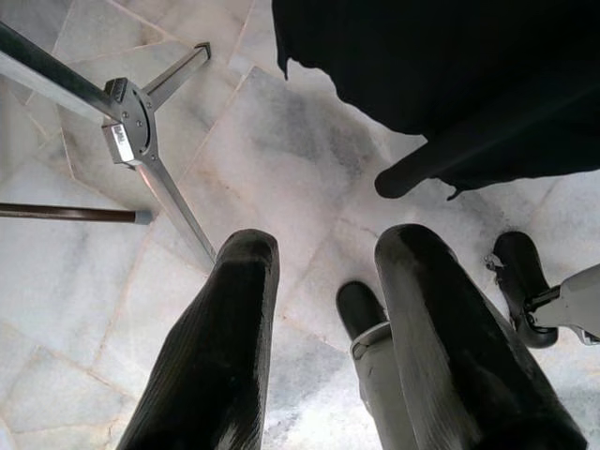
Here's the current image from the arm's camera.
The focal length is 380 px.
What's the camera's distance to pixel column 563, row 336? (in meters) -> 0.640m.
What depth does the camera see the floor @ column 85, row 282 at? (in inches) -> 26.3in.
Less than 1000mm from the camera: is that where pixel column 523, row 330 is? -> Yep.
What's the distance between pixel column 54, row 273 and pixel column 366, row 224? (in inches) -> 21.9in.
